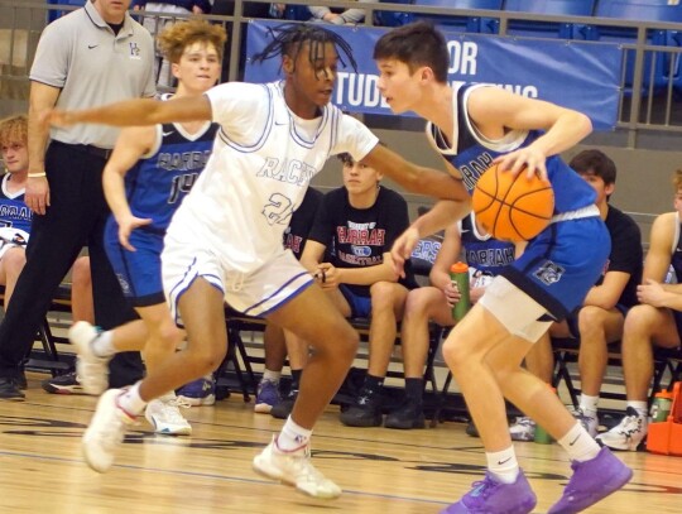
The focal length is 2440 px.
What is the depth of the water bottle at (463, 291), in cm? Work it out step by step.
Opposite edges: (458, 261), (462, 318)
Physical size ≈ 30.5 cm
Apparent size = √((462 - 458)² + (318 - 261)²) = 57 px
Depth = focal length · physical size / apparent size = 2440 · 30.5 / 57 = 1305.6 cm
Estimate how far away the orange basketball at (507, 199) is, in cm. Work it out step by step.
Opposite edges: (471, 204), (554, 204)
Physical size ≈ 27.0 cm
Apparent size = 554 - 471 = 83 px
Depth = focal length · physical size / apparent size = 2440 · 27.0 / 83 = 793.7 cm
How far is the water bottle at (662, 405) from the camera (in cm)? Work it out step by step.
Opposite edges: (664, 389), (658, 422)
Physical size ≈ 18.1 cm
Apparent size = √((664 - 658)² + (422 - 389)²) = 34 px
Depth = focal length · physical size / apparent size = 2440 · 18.1 / 34 = 1298.9 cm
